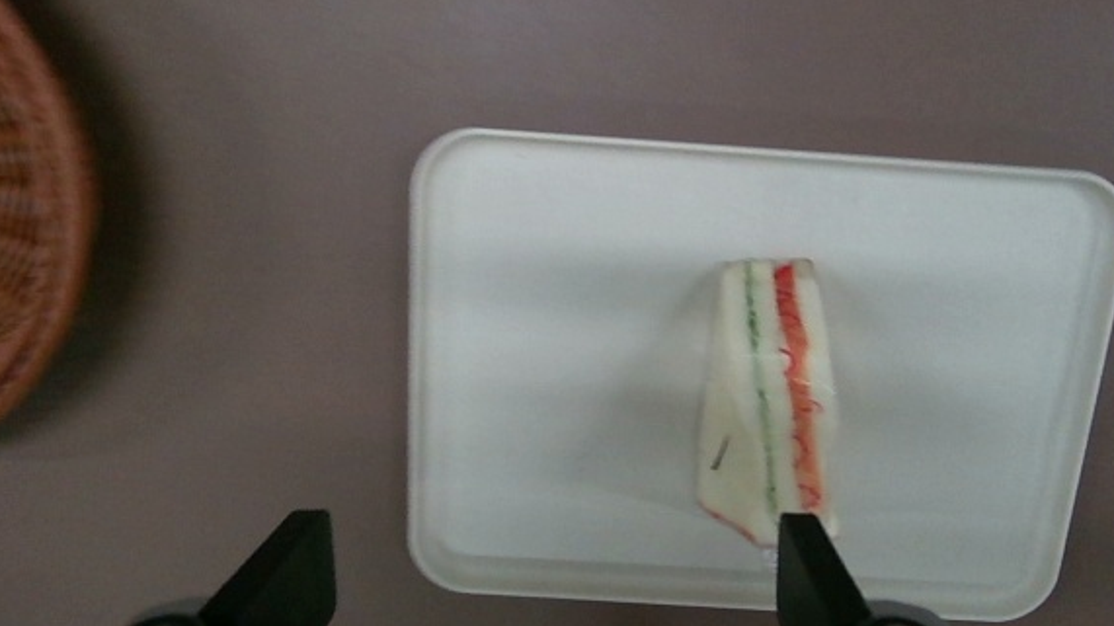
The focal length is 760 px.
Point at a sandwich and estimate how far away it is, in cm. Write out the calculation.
Pixel: (767, 404)
Endpoints: (766, 262), (766, 548)
Apparent span = 548 − 262 = 286 px
Physical span ≈ 14.4 cm
Distance from the camera = focal length × physical span / apparent span = 760 × 14.4 / 286 = 38.3 cm
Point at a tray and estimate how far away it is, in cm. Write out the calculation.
Pixel: (535, 330)
Endpoints: (410, 357), (1095, 405)
Apparent span = √((1095 − 410)² + (405 − 357)²) = 687 px
Physical span ≈ 38.2 cm
Distance from the camera = focal length × physical span / apparent span = 760 × 38.2 / 687 = 42.3 cm
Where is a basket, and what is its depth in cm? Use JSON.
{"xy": [28, 260], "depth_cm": 38.5}
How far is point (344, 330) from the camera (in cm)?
41.3
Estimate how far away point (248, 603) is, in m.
0.114
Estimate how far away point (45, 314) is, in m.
0.353
